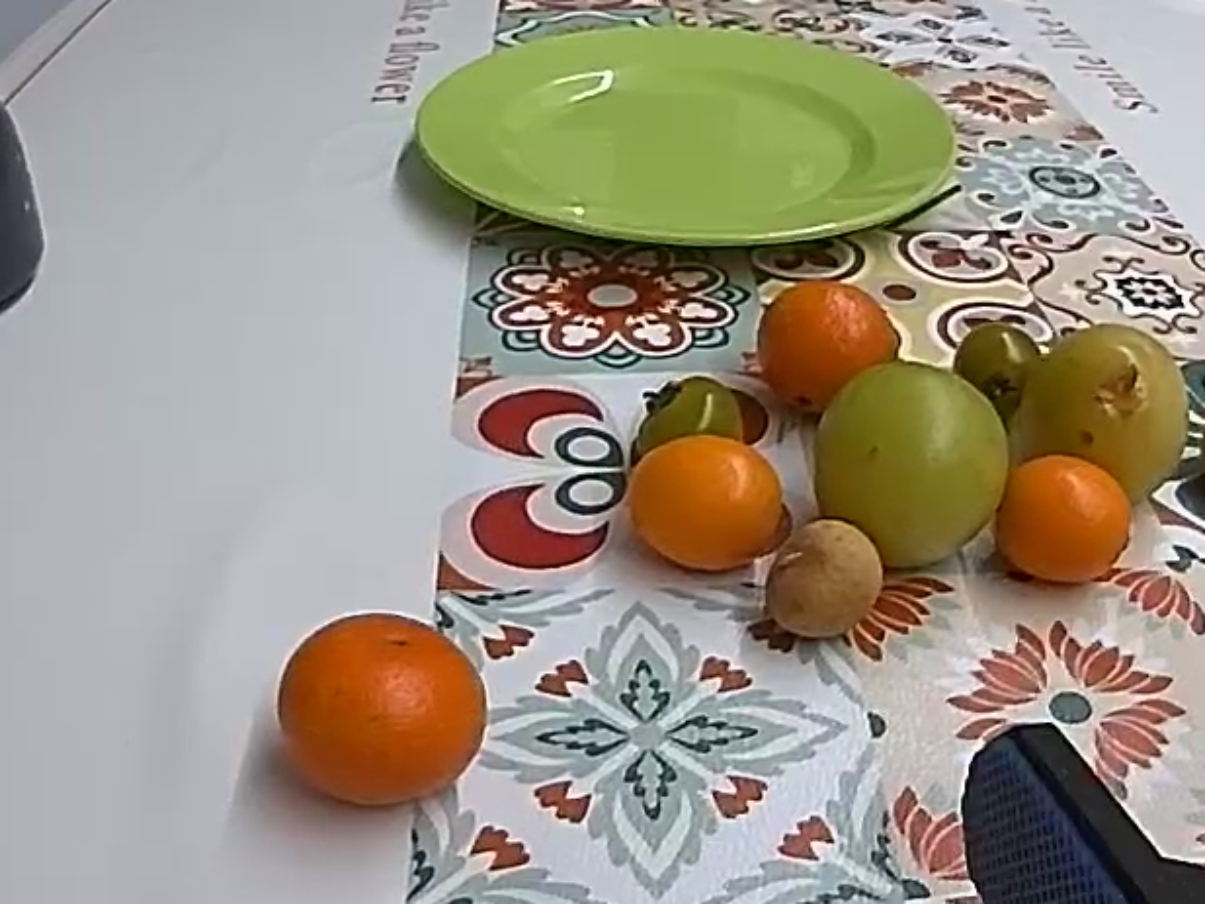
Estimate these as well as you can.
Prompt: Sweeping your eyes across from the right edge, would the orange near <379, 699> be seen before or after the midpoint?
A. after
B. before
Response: A

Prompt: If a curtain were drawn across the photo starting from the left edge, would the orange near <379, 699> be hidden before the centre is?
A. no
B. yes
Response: B

